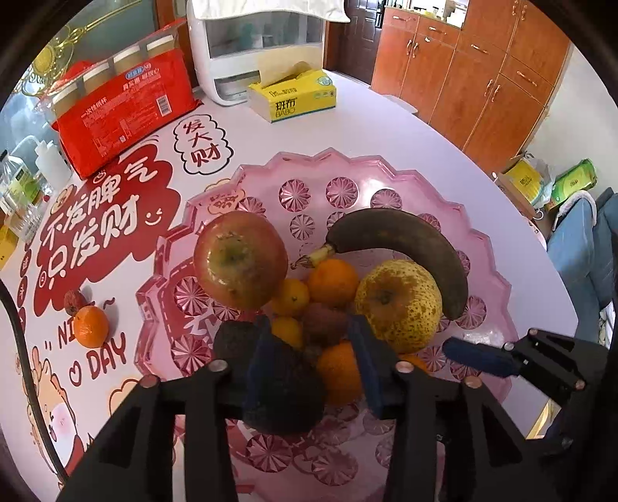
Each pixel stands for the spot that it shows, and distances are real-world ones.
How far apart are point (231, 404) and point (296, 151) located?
31.0cm

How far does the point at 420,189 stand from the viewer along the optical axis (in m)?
0.190

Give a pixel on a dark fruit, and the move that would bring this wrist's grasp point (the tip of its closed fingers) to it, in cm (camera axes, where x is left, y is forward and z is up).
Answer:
[278,382], offset (1.4, -2.0, -2.7)

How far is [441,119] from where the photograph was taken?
1.304 metres

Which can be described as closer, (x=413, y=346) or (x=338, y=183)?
(x=413, y=346)

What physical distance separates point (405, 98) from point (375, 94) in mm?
1528

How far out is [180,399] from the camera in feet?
0.209

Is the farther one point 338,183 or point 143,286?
point 338,183

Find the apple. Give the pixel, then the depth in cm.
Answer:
[241,260], 13.5 cm

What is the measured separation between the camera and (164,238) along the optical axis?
148 millimetres

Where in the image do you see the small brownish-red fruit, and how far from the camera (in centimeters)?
(324,322), 15.5 centimeters

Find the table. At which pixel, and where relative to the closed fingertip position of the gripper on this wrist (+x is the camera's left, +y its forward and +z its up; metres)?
(386,128), offset (-0.138, 0.219, 0.268)

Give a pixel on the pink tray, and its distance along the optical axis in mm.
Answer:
(498,278), 147 mm

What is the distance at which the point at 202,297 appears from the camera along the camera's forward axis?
6.42 inches

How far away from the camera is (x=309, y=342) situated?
154 millimetres

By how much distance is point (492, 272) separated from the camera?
5.99 inches

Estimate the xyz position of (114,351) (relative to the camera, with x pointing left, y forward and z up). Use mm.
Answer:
(194, 168, -90)

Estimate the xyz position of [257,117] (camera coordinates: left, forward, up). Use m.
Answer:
(0.087, 0.350, 0.250)

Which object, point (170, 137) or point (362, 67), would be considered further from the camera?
point (362, 67)

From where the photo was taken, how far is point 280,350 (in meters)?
0.123

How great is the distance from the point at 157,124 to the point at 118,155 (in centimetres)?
9.8

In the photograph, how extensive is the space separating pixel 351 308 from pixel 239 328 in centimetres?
8.3

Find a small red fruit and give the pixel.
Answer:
[74,301]
